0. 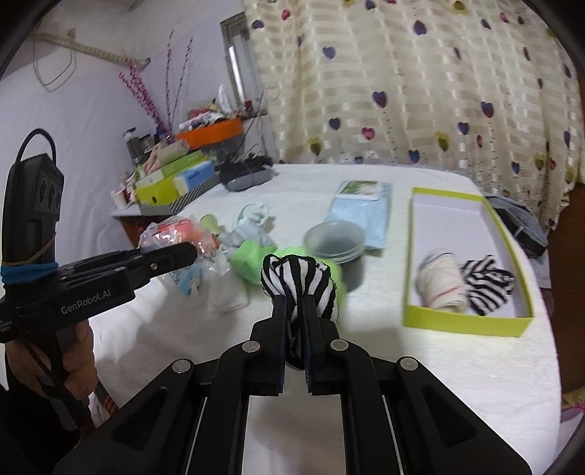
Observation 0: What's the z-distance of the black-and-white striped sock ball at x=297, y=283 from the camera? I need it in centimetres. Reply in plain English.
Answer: 12.4cm or so.
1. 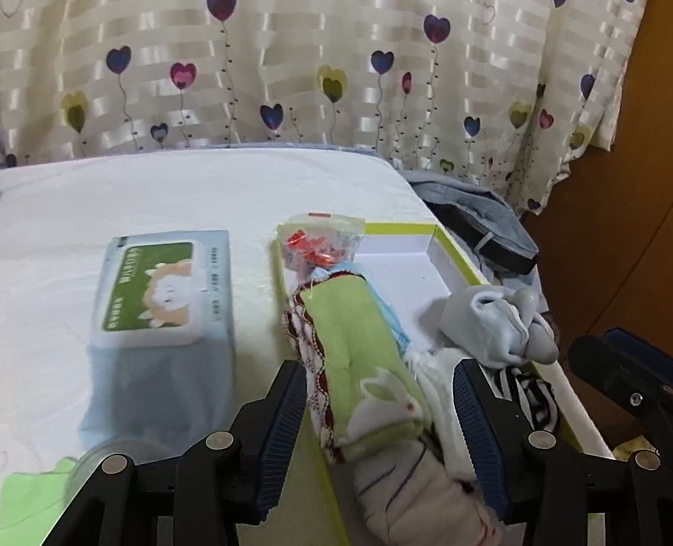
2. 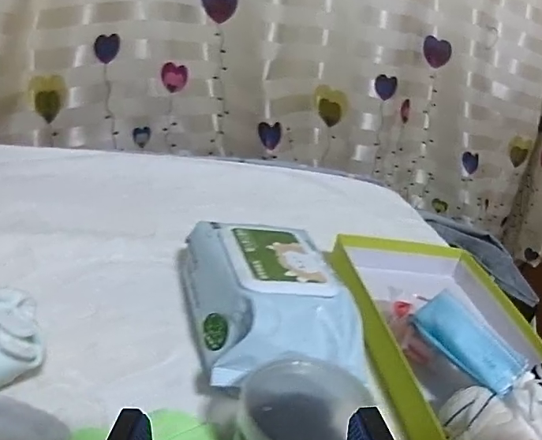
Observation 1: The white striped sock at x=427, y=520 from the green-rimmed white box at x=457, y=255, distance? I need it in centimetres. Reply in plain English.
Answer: Roughly 22.8cm.
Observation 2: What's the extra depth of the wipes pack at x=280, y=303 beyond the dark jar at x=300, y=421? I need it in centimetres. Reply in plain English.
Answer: Just about 6.4cm.
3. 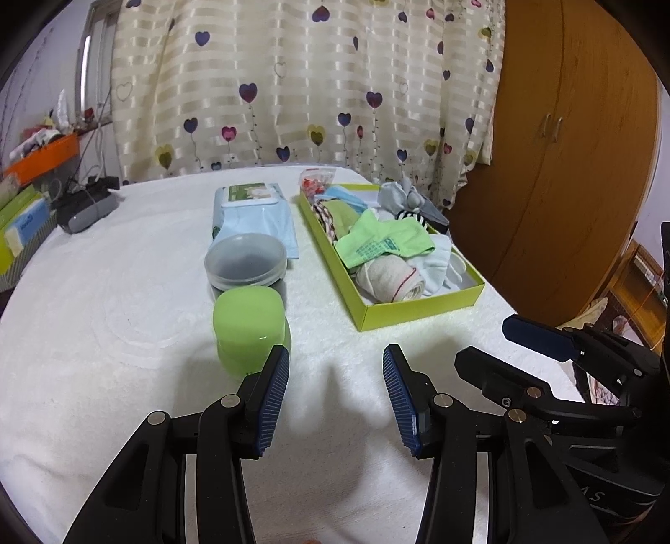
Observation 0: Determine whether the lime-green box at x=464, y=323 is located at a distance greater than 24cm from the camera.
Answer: no
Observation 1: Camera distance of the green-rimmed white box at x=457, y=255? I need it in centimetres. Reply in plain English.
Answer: Roughly 31.1cm.
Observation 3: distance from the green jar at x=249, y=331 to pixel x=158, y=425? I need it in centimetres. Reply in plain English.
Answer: 9.1cm
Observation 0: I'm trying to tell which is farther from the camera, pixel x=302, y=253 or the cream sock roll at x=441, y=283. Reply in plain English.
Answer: I'd go with pixel x=302, y=253.
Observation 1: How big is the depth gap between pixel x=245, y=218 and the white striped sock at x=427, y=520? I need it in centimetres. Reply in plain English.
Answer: Close to 22.8cm.
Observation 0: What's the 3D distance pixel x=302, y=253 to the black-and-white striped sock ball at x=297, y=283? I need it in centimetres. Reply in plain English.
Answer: Around 18.5cm.
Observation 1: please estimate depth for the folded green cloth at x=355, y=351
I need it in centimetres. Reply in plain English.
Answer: It's about 19.8cm away.
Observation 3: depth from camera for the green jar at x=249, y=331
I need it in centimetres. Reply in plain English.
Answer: It's 14.8cm away.
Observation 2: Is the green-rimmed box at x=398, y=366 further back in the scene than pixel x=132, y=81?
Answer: no
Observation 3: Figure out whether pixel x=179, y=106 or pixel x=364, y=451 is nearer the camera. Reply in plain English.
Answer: That's pixel x=364, y=451.
